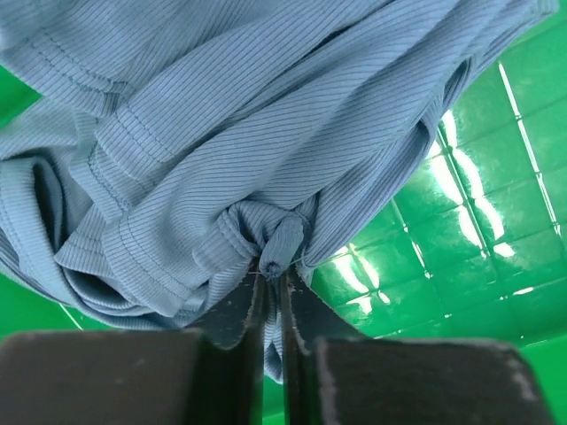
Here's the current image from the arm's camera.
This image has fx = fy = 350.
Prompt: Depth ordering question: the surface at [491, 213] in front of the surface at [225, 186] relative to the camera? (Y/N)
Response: N.

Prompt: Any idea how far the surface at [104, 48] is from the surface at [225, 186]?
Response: Roughly 6.0 centimetres in a straight line.

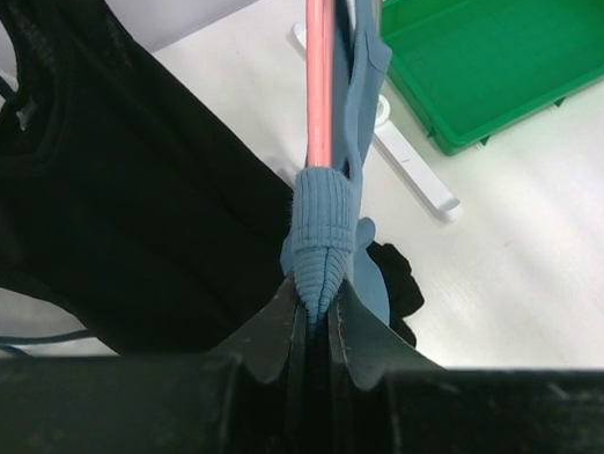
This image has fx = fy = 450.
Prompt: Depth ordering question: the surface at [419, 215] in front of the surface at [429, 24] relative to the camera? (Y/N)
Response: Y.

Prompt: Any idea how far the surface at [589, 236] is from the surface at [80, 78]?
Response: Roughly 57.6 centimetres in a straight line.

